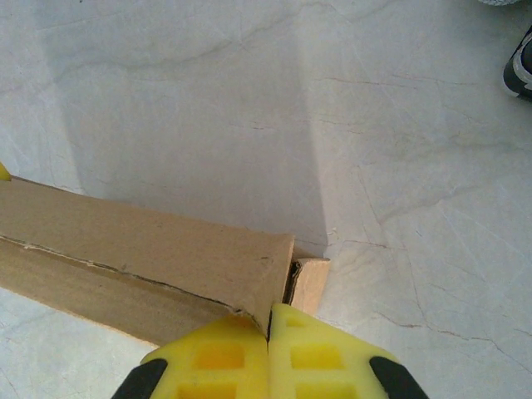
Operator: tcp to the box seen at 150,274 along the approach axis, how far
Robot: Estimated 0.007 m.
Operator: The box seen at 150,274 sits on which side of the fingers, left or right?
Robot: Left, judging by the image.
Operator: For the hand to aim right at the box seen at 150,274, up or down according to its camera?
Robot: Nudge it up.
